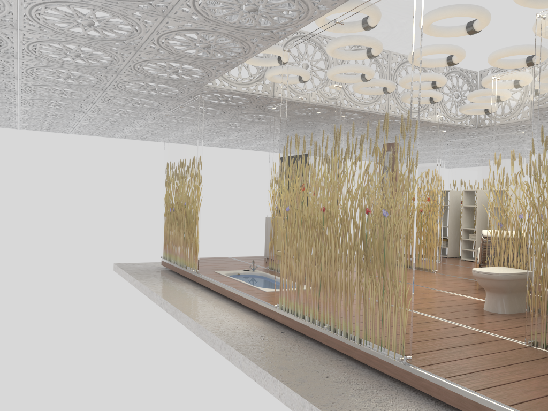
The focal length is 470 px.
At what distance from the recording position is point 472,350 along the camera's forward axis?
3545 mm

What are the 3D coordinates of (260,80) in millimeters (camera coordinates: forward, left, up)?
(7699, 221, 2027)

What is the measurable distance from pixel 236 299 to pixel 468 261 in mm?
6077

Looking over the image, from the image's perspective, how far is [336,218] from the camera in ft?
12.7

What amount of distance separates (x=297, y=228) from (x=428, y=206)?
4.26 m

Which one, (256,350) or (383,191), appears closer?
(383,191)

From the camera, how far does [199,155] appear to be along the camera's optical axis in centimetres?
705

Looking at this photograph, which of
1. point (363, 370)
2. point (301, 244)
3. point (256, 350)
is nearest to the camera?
point (363, 370)

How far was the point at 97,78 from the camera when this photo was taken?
6.94m

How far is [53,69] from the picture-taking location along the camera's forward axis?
6.49 meters

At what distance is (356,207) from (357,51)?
3.99 ft

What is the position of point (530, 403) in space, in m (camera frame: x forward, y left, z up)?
(2.60, -1.40, -1.09)

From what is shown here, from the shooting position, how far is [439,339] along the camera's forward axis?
3839 millimetres

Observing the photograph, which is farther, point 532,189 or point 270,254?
point 270,254

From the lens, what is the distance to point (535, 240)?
12.1 feet

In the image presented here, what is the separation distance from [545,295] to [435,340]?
883 mm

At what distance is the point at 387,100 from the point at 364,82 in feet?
1.05

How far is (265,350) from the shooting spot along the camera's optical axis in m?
3.92

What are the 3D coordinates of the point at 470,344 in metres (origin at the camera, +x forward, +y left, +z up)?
(3.71, -1.53, -1.09)

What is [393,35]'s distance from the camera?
10.9ft

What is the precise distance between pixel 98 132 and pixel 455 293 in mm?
10128

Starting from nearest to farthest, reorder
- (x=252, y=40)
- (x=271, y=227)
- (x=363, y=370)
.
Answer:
(x=363, y=370) < (x=252, y=40) < (x=271, y=227)

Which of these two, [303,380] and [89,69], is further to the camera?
[89,69]
